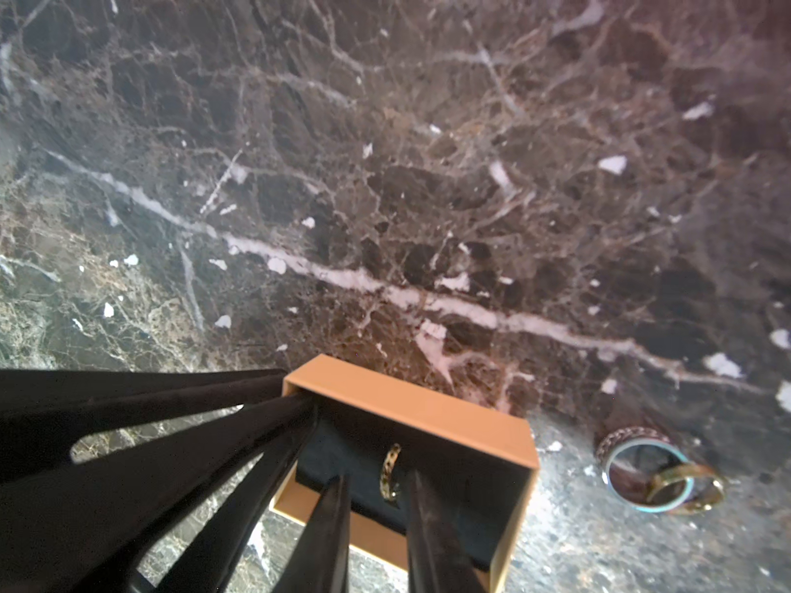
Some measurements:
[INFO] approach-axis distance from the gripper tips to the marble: 4 cm.
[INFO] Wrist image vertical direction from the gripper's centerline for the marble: Up.
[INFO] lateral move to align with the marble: Right by 5 cm.
